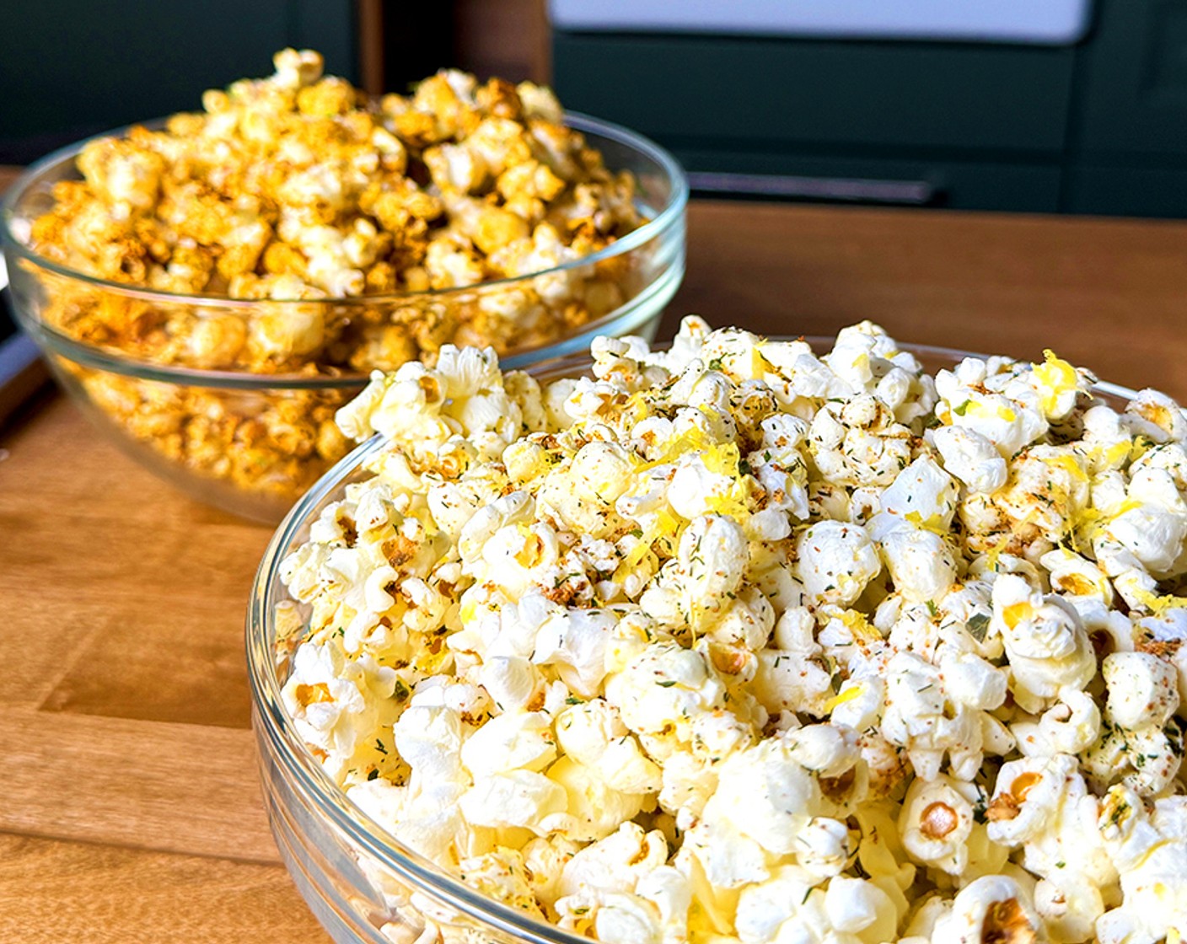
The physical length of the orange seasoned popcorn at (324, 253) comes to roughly 0.220m.
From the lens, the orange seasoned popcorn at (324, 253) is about 0.694m away.
